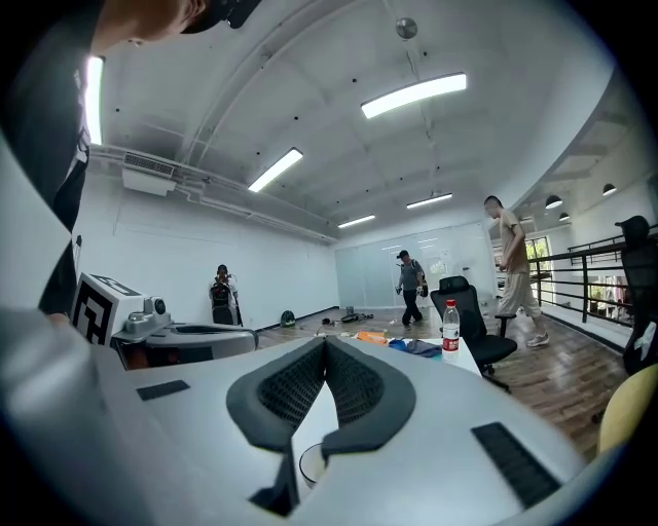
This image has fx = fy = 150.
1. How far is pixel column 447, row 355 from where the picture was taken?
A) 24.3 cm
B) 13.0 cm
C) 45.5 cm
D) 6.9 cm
C)
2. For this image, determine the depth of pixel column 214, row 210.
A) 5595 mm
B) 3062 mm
B)
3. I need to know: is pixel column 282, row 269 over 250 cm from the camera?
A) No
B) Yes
B)
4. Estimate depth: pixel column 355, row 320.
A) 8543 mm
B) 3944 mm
B)
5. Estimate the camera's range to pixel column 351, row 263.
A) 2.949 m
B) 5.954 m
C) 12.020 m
B)
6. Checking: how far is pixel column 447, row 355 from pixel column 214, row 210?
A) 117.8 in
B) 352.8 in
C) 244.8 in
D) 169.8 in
D)
